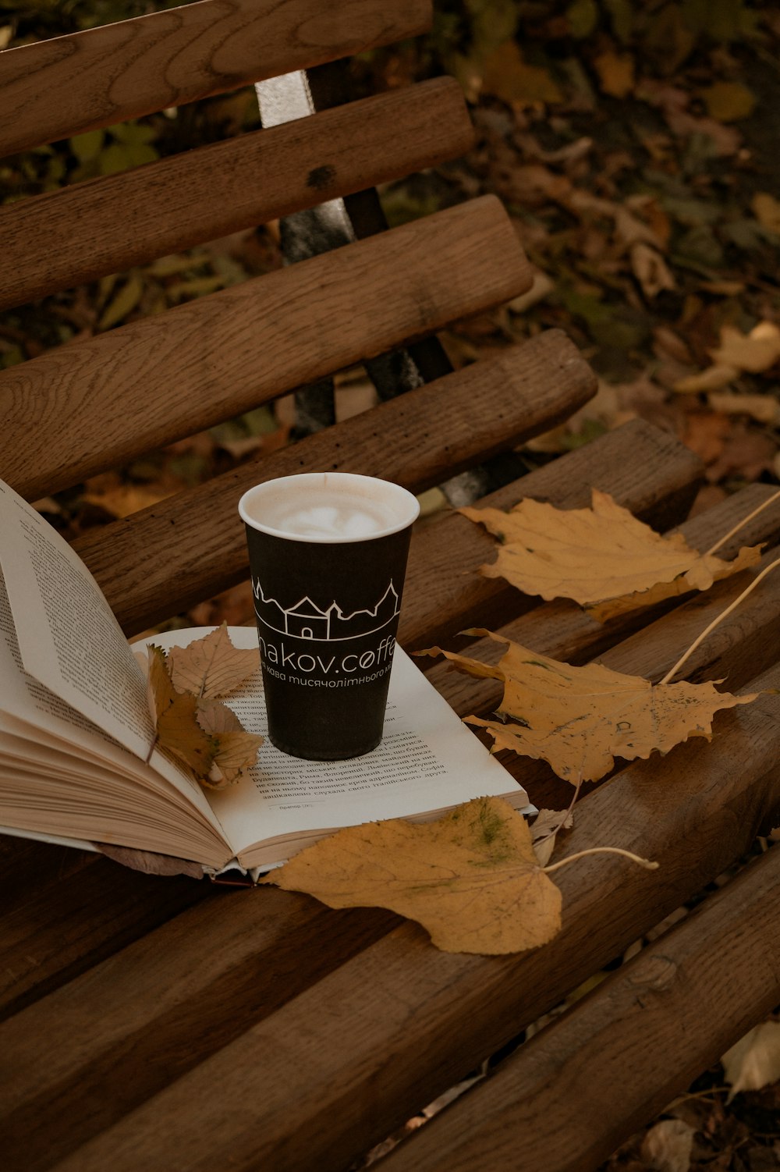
1. Please report the distance between the lens and the small leaf on book at 441,878. Use centimeters.
70.9 cm
2. Guess how far the black paper coffee cup at 328,606 is from the lens. Use centimeters.
74.3 cm
3. how far the brown wooden plank at 361,443 from the black paper coffee cup at 328,606
Use centimeters.
32.6 cm
